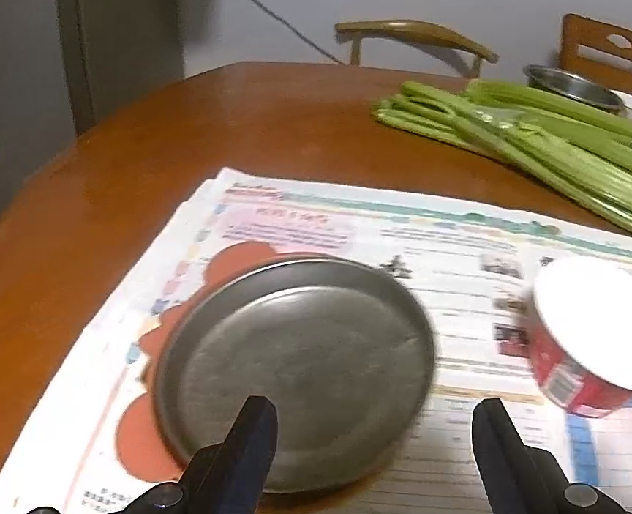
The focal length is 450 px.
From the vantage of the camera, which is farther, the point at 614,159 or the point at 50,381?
the point at 614,159

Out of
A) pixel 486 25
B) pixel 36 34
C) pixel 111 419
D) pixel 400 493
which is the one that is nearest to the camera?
pixel 400 493

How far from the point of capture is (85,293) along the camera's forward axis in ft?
0.99

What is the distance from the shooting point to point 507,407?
0.759 ft

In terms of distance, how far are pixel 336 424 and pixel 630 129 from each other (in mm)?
489

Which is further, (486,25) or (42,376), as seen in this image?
(486,25)

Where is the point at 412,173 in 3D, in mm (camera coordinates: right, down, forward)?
(94, -83, 437)

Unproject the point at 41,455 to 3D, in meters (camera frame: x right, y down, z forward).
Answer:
(-0.160, 0.106, 0.203)

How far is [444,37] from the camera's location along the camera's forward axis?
119.6cm

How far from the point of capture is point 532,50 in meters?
1.26

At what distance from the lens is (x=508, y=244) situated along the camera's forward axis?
1.147 feet

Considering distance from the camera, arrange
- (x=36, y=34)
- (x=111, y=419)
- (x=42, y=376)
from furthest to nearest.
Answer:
(x=36, y=34), (x=42, y=376), (x=111, y=419)

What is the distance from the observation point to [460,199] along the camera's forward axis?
1.311 ft

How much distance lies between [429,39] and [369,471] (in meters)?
1.33

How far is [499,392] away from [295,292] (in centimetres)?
13.4

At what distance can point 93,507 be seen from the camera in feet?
0.60

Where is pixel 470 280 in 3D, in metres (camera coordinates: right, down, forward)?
(0.112, 0.017, 0.315)

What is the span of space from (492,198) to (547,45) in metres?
1.21

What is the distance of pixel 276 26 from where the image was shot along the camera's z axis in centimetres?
130.2

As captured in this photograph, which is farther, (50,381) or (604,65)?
(604,65)

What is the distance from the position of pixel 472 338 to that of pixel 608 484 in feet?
0.42

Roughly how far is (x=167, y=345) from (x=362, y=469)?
12.0 centimetres

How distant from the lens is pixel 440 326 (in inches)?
11.08
